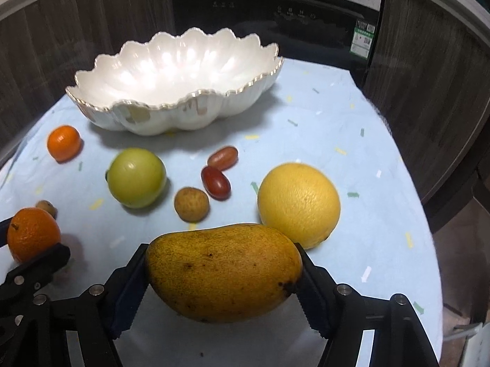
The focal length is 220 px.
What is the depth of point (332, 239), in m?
0.147
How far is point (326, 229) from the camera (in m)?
0.115
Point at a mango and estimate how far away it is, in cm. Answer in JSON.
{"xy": [230, 273], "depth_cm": 8.1}
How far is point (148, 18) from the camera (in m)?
0.503
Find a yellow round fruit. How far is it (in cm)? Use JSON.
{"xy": [299, 202], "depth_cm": 11.6}
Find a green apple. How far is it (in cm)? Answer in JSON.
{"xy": [135, 176], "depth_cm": 14.6}
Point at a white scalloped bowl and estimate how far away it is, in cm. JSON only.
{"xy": [184, 82], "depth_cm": 30.8}
